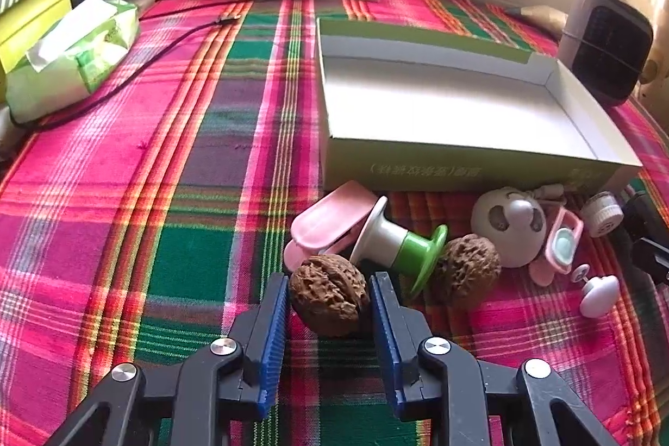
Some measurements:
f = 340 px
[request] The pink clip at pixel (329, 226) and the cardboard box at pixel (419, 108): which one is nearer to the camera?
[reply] the pink clip
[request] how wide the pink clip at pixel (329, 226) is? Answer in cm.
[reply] 2.1 centimetres
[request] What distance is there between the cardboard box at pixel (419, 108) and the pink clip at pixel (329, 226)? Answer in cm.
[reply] 13.5 centimetres
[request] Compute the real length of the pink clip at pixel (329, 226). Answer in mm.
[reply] 47 millimetres
